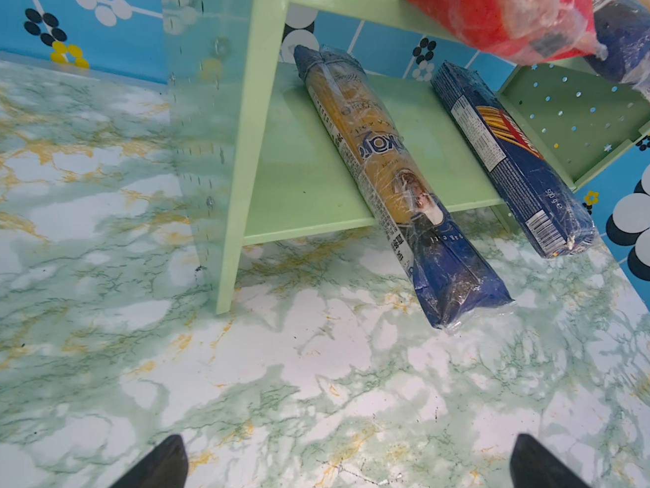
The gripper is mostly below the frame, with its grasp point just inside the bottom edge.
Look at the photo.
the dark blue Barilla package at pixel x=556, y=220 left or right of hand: right
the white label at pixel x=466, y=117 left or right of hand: right
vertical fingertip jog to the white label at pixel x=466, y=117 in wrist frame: 5.3 centimetres up
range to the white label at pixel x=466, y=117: 41.5 centimetres
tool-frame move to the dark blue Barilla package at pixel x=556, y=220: 22.0 centimetres right, 3.0 centimetres down and 26.2 centimetres forward
